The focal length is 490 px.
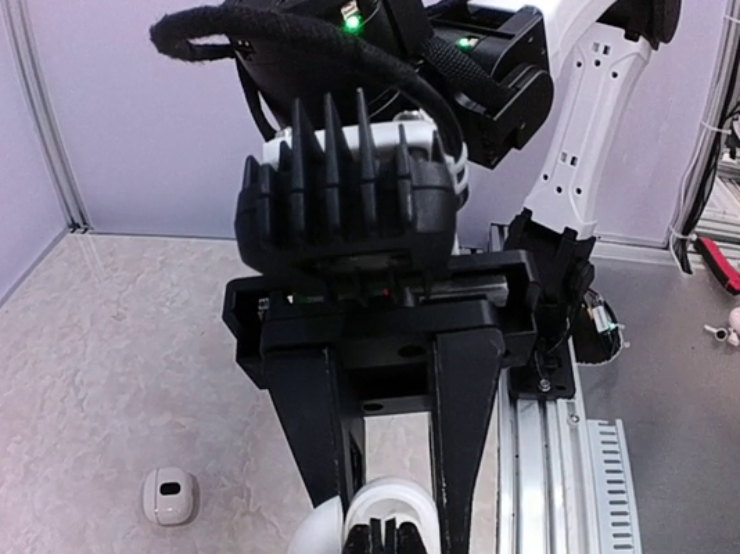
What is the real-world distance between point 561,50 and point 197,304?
1.653 ft

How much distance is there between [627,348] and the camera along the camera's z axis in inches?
19.89

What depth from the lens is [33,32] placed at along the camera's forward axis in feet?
1.95

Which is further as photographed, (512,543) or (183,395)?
(183,395)

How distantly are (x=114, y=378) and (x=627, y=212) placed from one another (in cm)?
71.5

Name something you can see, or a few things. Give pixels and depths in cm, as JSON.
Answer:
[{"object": "charging case", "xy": [388, 500], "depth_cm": 10.8}, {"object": "slotted aluminium rail", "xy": [541, 520], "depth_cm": 35.8}, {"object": "grey bench", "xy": [706, 424], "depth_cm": 41.4}]

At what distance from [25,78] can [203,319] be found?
1.733 ft

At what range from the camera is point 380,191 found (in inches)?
2.72

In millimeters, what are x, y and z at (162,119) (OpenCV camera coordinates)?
(-313, -241, 674)

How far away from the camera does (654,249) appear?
0.65 m

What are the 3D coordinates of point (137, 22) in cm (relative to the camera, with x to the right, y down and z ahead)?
(-32.9, -36.4, 58.0)

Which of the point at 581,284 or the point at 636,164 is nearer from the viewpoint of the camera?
the point at 581,284

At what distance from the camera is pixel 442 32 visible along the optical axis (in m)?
0.22

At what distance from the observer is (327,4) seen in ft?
0.45

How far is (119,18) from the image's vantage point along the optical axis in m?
0.58

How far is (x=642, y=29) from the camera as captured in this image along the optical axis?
0.32 meters

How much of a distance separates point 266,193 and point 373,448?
395 millimetres

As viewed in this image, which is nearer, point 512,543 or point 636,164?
point 512,543
